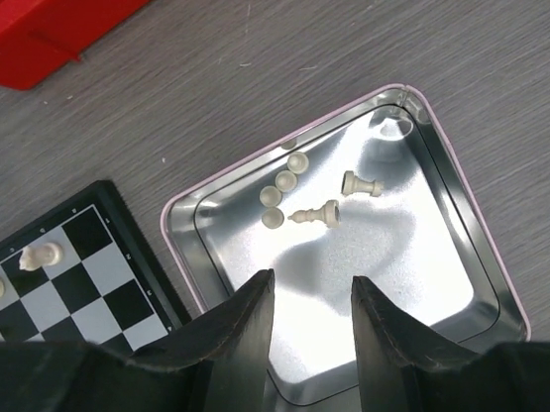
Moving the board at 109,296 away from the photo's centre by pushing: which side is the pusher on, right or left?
right
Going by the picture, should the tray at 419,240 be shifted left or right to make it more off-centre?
right
